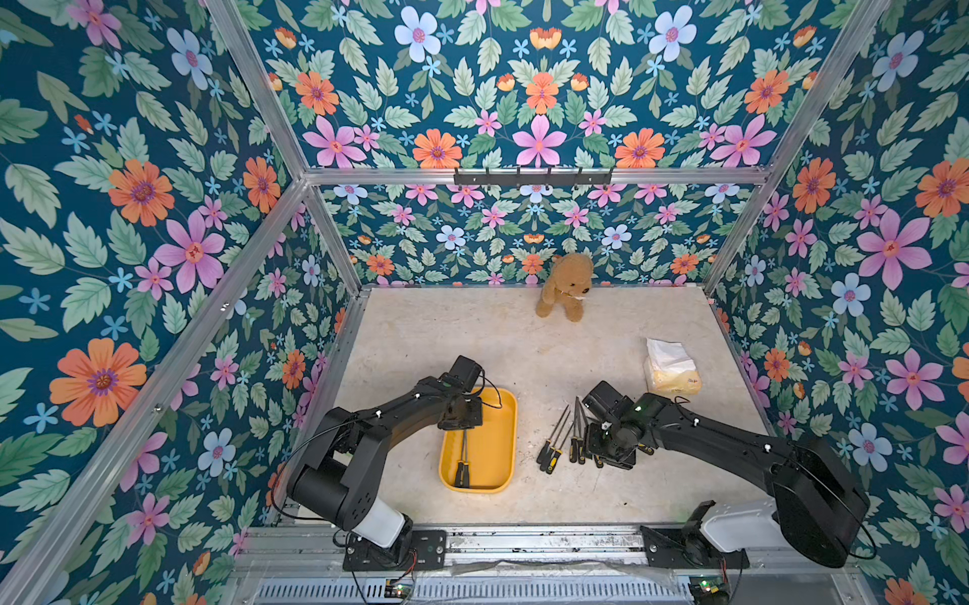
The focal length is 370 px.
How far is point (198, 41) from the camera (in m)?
0.664
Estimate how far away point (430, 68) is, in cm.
77.5
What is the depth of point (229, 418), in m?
0.744
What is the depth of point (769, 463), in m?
0.457
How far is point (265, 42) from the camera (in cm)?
74.5
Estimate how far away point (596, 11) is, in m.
0.700
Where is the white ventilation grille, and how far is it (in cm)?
(268, 591), 71.4 cm
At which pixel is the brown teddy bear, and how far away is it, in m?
(568, 284), 1.018 m
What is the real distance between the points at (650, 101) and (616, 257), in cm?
46.3
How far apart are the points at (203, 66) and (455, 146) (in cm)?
48.6
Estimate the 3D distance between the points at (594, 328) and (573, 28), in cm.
73.0
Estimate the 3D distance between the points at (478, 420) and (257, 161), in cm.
75.2
